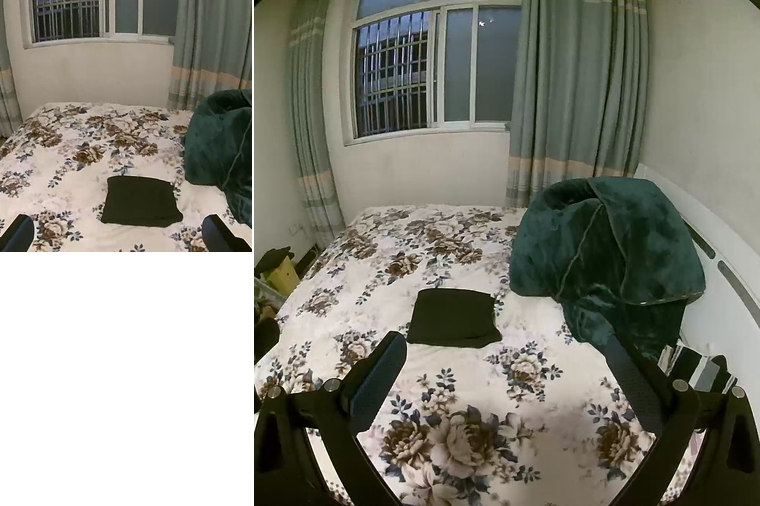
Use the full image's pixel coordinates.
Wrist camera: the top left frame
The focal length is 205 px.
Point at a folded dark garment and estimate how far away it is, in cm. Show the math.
Pixel: (141, 206)
Opposite edges: (105, 198), (176, 204)
Apparent size = √((176 − 105)² + (204 − 198)²) = 71 px
True size ≈ 30.8 cm
Distance from the camera = focal length × true size / apparent size = 205 × 30.8 / 71 = 88.9 cm
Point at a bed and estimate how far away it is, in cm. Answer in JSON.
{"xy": [55, 249], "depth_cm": 67.1}
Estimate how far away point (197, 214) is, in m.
0.811
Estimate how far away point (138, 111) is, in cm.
149.5
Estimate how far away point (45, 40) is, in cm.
173.9
